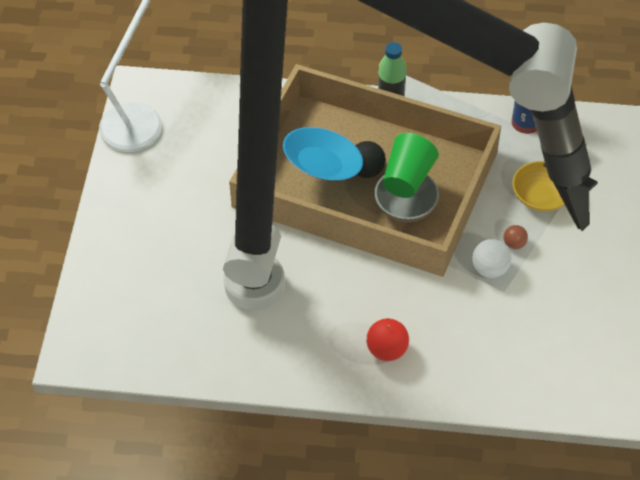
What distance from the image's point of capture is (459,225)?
95.92 inches

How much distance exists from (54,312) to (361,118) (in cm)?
67.9

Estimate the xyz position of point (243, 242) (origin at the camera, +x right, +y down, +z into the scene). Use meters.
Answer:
(-0.123, 0.004, 2.287)

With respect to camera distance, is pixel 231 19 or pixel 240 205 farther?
pixel 231 19

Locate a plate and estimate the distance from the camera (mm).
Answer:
[322, 153], 2525 mm

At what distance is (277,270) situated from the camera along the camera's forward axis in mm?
2413

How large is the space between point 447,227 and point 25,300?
124.5 cm

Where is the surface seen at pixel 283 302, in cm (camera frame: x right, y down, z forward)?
(-6.2, 10.6, 241.7)

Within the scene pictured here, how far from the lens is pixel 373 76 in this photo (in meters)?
3.743

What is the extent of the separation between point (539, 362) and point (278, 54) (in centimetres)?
74.2

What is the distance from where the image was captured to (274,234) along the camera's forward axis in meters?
2.351

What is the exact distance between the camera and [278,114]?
6.724ft

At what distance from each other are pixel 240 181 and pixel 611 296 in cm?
69.2

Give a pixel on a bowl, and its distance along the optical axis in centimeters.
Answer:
(536, 187), 255.4 centimeters

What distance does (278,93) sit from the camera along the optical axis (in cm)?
200.5

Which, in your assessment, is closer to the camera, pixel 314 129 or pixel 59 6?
pixel 314 129

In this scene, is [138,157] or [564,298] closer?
[564,298]

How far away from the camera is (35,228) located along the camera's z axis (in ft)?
11.338

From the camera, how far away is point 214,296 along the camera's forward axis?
2.425 meters
